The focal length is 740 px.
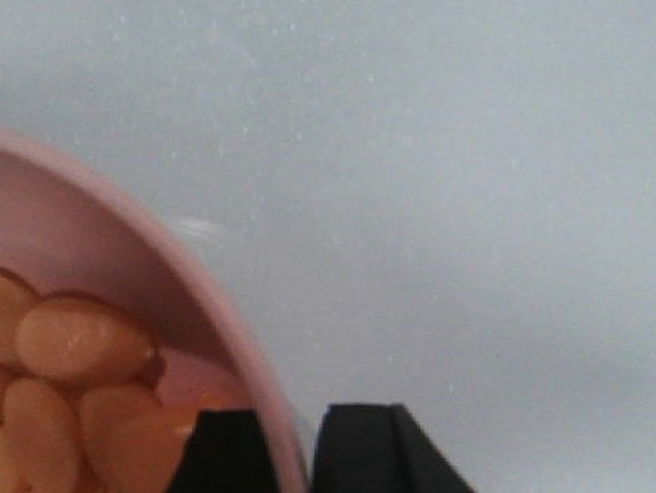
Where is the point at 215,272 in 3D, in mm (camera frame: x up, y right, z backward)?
(-6, -26, -168)

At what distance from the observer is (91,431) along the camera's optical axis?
141 millimetres

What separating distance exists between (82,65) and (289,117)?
5.2 cm

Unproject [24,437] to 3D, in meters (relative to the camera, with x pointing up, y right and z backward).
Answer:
(-0.037, -0.059, -0.142)

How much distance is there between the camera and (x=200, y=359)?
0.139 m

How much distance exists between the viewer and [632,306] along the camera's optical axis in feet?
0.521

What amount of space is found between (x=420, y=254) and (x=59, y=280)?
0.248ft

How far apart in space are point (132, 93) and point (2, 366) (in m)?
0.069

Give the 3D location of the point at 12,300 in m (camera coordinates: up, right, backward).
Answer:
(-0.010, -0.060, -0.139)

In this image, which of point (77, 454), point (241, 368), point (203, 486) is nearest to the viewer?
point (203, 486)

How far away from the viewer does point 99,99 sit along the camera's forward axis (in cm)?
17.4

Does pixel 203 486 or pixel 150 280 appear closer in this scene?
pixel 203 486

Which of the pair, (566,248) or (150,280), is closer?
(150,280)

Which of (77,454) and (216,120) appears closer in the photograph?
(77,454)

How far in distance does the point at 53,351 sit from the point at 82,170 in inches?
2.00

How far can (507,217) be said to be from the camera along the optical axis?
163 mm

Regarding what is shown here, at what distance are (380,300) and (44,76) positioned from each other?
9.6cm

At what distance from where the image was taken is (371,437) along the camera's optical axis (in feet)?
0.334

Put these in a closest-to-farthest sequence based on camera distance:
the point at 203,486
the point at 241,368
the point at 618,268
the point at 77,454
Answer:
the point at 203,486
the point at 241,368
the point at 77,454
the point at 618,268

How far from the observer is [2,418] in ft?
0.477

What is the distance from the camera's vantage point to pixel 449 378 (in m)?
0.159

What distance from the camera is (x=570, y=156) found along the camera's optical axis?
0.535 ft

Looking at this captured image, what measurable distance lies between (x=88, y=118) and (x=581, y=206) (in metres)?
0.113
